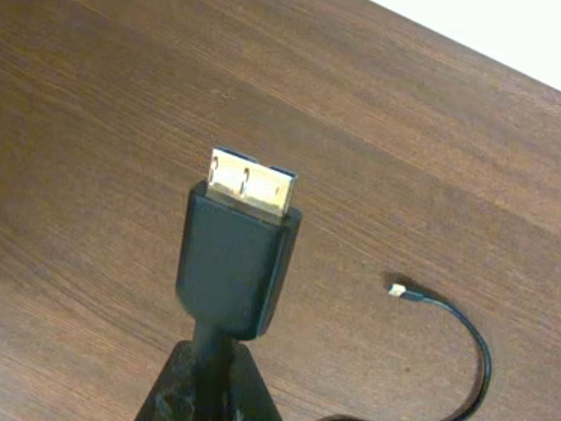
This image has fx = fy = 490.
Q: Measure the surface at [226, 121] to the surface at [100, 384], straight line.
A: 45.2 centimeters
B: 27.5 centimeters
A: B
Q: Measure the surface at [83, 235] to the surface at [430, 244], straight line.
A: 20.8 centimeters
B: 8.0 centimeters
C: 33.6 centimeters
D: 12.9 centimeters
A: C
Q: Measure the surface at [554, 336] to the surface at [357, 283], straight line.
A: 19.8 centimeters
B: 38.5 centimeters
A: A
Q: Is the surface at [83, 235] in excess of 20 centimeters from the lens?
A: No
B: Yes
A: B
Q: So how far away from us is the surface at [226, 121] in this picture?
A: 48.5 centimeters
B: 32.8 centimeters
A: A
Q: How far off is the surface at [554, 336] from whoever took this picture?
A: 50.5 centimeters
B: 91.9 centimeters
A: A
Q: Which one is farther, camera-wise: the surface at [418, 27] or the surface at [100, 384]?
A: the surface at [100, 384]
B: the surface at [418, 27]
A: B
